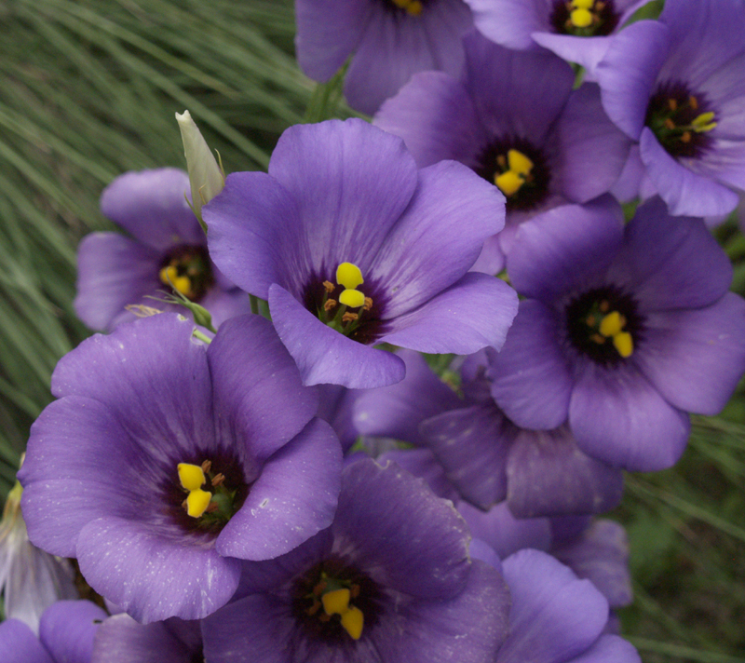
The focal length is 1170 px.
The pale green bud sheath has a depth from the camera of 0.25 m.
The depth of the purple flower at (161, 455) is 0.25 m.
In the depth comparison of the surface at (443, 426) and the flower center at (335, 602), the closer one is the flower center at (335, 602).
Between the purple petal at (154, 571) and the surface at (592, 217), the one lying at greater depth is the surface at (592, 217).
The estimated depth of the surface at (568, 381) from the camera is 0.30 m.
